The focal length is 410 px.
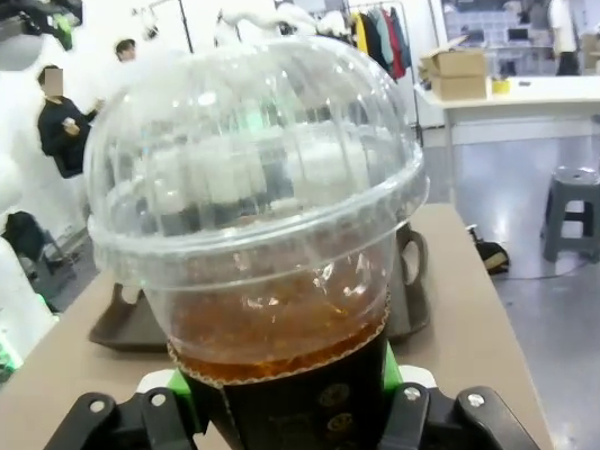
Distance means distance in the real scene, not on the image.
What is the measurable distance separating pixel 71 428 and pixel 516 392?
12.87 inches

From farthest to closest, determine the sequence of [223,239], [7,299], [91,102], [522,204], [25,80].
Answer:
[91,102] → [25,80] → [522,204] → [7,299] → [223,239]

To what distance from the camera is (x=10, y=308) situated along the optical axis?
2.023ft

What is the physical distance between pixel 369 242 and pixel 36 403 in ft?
1.540

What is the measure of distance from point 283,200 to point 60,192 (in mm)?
3650

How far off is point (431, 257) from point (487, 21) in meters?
5.363

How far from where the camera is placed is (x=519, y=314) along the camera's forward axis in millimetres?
1541

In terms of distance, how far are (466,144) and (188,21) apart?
2878 mm

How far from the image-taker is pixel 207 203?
8.3 centimetres

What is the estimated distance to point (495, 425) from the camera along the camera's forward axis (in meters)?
0.082

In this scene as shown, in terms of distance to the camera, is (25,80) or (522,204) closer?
(522,204)

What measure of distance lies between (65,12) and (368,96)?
34.7cm

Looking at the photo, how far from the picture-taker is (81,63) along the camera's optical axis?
3.205 m

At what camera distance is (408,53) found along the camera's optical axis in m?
3.714

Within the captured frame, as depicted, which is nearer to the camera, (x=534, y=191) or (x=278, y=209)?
(x=278, y=209)

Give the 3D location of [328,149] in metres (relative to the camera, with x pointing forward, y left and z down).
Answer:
(0.086, -0.006, -0.016)

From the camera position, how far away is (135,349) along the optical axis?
42.9 centimetres

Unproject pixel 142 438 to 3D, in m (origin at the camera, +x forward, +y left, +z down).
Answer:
(0.092, 0.041, 0.056)

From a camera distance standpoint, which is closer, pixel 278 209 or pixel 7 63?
pixel 278 209

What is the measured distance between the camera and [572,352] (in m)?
1.267

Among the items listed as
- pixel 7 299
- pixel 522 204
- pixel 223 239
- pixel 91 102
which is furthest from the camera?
pixel 91 102

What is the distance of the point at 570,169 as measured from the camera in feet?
5.925

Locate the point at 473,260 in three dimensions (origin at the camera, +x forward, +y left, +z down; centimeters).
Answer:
(47.2, -21.4, 4.4)
